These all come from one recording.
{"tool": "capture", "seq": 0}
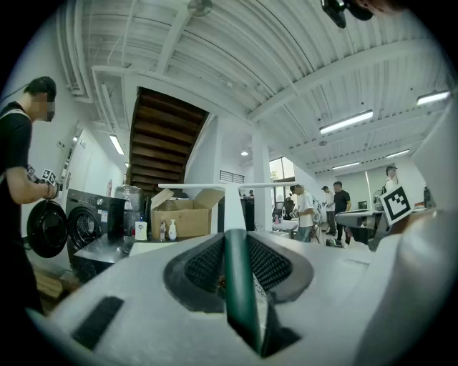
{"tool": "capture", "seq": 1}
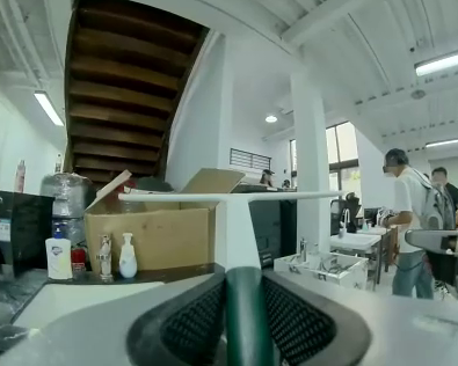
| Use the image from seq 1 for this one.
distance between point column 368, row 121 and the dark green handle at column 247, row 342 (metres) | 4.22 |
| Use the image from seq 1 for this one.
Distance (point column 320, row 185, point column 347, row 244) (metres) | 0.72 |
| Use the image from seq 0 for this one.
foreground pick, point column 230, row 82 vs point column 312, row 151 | point column 230, row 82 |
